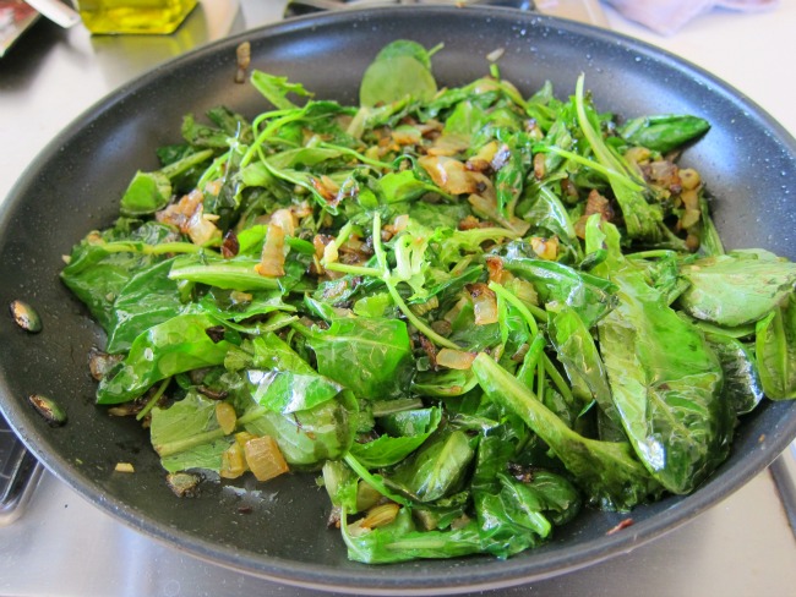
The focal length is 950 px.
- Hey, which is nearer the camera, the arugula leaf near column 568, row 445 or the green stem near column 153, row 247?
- Closer: the arugula leaf
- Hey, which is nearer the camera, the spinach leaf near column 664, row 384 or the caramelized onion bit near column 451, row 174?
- Closer: the spinach leaf
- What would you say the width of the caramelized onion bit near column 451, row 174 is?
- Maybe 0.014m.
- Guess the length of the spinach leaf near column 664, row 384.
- I'd put the spinach leaf near column 664, row 384 at 0.083m.
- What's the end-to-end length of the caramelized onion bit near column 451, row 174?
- It's about 0.026m long.
